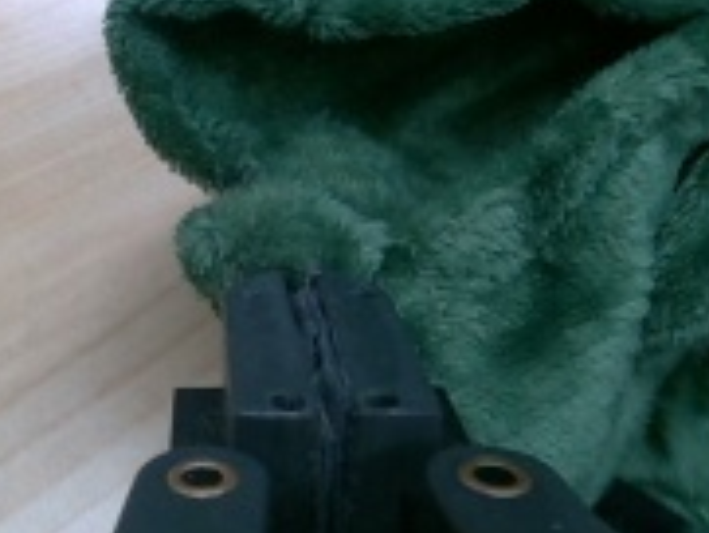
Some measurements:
Find the depth of the fleece seen at (558, 119).
Answer:
12.9 centimetres
What's the camera depth reading for the spot at pixel (84, 417)?
Answer:
18.3 centimetres
Along the viewing direction, how far away is the spot at pixel (628, 80)?
Answer:
13.3 centimetres
Is the spot at pixel (366, 378) less than 20 centimetres from the camera? (yes/no)
Answer:
yes
Could you estimate how far the spot at pixel (593, 374) is from the camera?
Answer:
12.0 centimetres
From the camera's viewpoint, is the spot at pixel (205, 88) closer in than the spot at pixel (546, 472)? (yes/no)
Answer:
no
Need depth of the spot at pixel (76, 519) from the camera.
Answer:
17.0 centimetres
In the actual world, the spot at pixel (205, 88) is how far from the fleece seen at (558, 119)?
Answer:
5.3 centimetres
